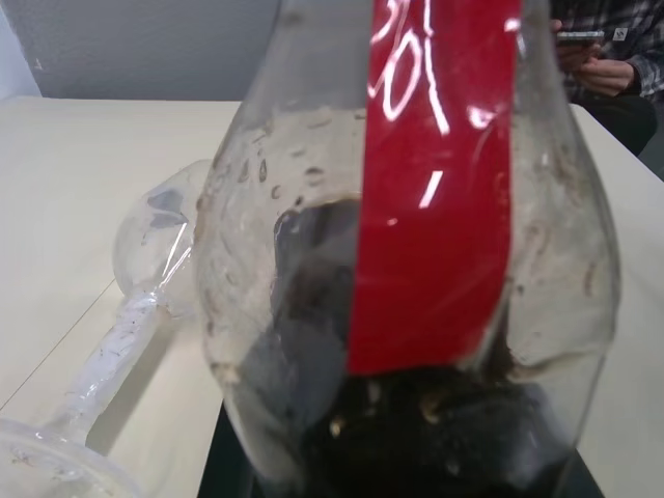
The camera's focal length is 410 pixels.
<question>If you measured straight from the spot at (646, 474) to the drink at (437, 437) with a ruler, what would you get? In inches, please. Digits only.</question>
<answer>6.3</answer>
<question>What's the range from the camera to the spot at (61, 314)? In inches, please. Digits only.</question>
<answer>9.5</answer>
<question>Guess how far the drink at (437, 437) is from the lens. In inches, please. Digits only.</question>
<answer>2.4</answer>
<question>What depth would a depth sensor at the camera report for the spot at (273, 240)? In inches, please. Digits only.</question>
<answer>7.7</answer>
<question>how far away is the spot at (178, 198) from the camera in this shot
In inches, please. Digits only.</question>
<answer>8.1</answer>
<question>Seen from the camera, which is farther off, the spot at (646, 474) or the spot at (37, 83)?</question>
<answer>spot at (37, 83)</answer>
<question>Tell me the distance from the viewpoint to the spot at (629, 158). In inches, please. Digits only.</question>
<answer>13.8</answer>
<question>How far from the camera would you say the spot at (122, 283) is? In inches, please. Digits only.</question>
<answer>8.0</answer>
